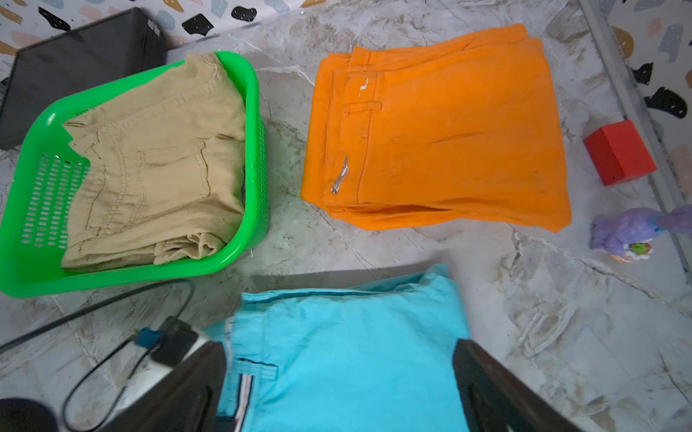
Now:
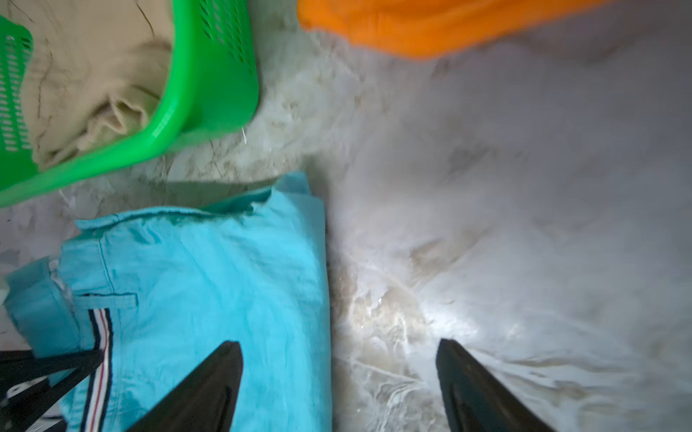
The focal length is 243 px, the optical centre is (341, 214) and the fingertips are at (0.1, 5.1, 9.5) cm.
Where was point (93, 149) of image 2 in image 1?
[162, 264]
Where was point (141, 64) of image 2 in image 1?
[213, 220]
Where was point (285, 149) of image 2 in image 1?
[281, 264]
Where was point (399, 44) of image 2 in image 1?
[355, 222]
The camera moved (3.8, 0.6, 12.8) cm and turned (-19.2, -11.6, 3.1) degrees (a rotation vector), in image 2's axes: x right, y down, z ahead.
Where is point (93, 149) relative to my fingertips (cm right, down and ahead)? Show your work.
In image 1: (162, 264)
Lens distortion: small
Without the rotation = (162, 264) rotated by (19.2, 11.6, -3.1) degrees = (232, 188)
Parallax in x = 232 − 93 = 139 px
Pixels from centre = 232 − 341 = -109 px
Depth = (focal length × move right − pixels from centre × move ahead) ÷ parallax = (243 × 3.8 − (-109) × 12.8) ÷ 139 = (923.4 − (-1395.2)) ÷ 139 = 2318.6 ÷ 139 = 16.7 cm
Right of the camera ≈ -17.1 cm
Down from the camera ≈ -4.2 cm
Offset = (right, down, depth) − fingertips = (-17.1, -4.2, 16.7) − (0.1, 5.1, 9.5) = (-17.2, -9.3, 7.2) cm
Would closing now pinch that exact spot? no
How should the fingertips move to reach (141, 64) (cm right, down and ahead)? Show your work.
In image 1: (213, 220)
Lens distortion: small
Without the rotation = (213, 220) rotated by (19.2, 11.6, -3.1) degrees = (265, 144)
Parallax in x = 265 − 141 = 124 px
Pixels from centre = 265 − 341 = -76 px
Depth = (focal length × move right − pixels from centre × move ahead) ÷ parallax = (243 × 3.8 − (-76) × 12.8) ÷ 124 = (923.4 − (-972.8)) ÷ 124 = 1896.2 ÷ 124 = 15.3 cm
Right of the camera ≈ -12.7 cm
Down from the camera ≈ -8.9 cm
Offset = (right, down, depth) − fingertips = (-12.7, -8.9, 15.3) − (0.1, 5.1, 9.5) = (-12.8, -14.0, 5.8) cm
Would closing now pinch that exact spot? no
